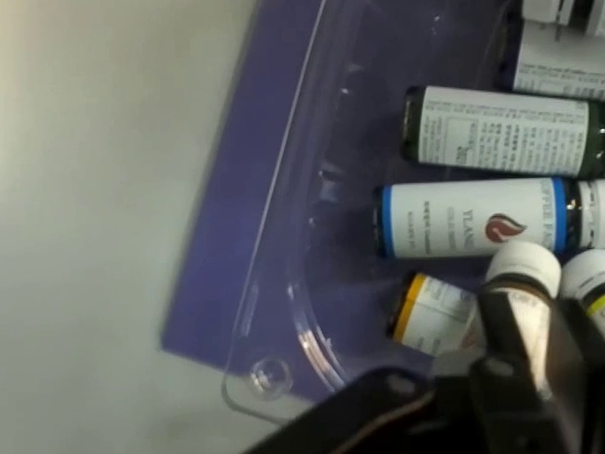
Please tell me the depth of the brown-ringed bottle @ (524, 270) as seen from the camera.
0.184 meters

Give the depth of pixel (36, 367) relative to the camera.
0.274 meters

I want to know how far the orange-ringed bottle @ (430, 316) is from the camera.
0.213 meters

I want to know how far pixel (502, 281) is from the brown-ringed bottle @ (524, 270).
0.013 meters

